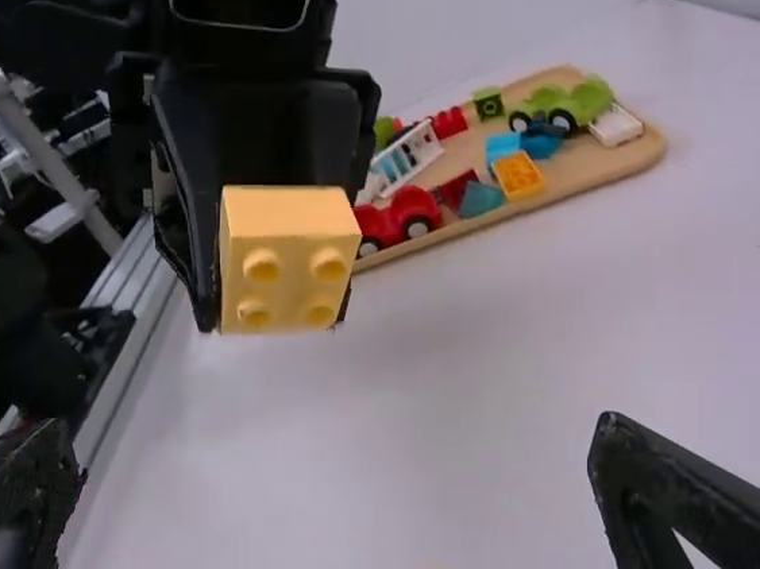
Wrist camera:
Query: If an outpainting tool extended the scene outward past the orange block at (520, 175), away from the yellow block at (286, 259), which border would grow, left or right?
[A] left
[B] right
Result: [B]
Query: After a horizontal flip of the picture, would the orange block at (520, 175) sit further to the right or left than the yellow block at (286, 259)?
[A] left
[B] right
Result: [A]
